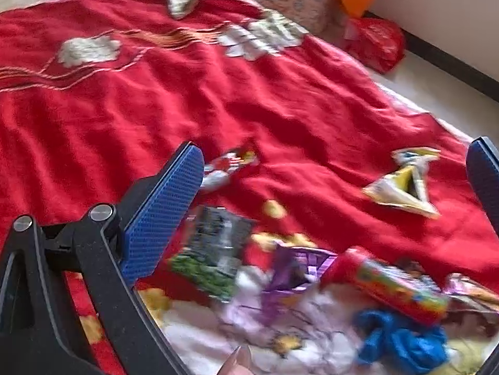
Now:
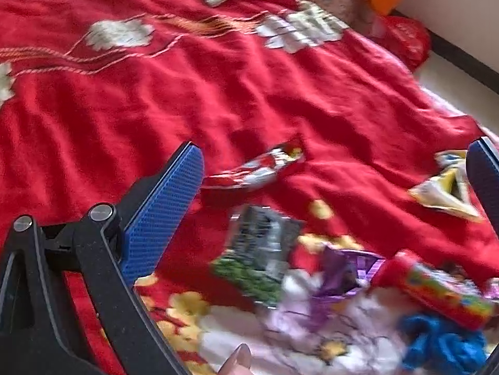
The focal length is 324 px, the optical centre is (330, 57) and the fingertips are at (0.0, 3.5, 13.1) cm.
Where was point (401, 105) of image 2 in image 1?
[357, 106]
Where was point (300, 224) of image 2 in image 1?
[252, 222]
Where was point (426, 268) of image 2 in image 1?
[378, 264]
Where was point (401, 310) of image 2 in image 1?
[355, 306]
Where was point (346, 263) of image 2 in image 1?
[293, 260]
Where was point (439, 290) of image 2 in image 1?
[390, 286]
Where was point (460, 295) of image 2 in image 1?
[412, 291]
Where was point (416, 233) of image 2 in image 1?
[370, 231]
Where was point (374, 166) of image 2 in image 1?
[329, 166]
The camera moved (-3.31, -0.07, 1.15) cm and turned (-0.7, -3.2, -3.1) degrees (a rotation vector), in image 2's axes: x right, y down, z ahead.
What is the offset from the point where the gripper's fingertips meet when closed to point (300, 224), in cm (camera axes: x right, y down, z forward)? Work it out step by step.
Match in image 1: (252, 222)
Lens distortion: too large to triangulate
Estimated depth: about 21.6 cm
Right of the camera: about -2.2 cm
Down from the camera: about 12.2 cm
From the fingertips = (right, down, depth) - fingertips = (-2.2, 12.2, 21.6) - (0.0, 3.5, 13.1) = (-2.2, 8.7, 8.5) cm
Is that point where the fingertips would close? no
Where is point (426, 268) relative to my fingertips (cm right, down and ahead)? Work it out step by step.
Match in image 1: (378, 264)
Lens distortion: too large to triangulate
Estimated depth: about 19.7 cm
Right of the camera: about 7.2 cm
Down from the camera: about 15.7 cm
From the fingertips = (right, down, depth) - fingertips = (7.2, 15.7, 19.7) - (0.0, 3.5, 13.1) = (7.2, 12.2, 6.6) cm
Is that point where the fingertips would close? no
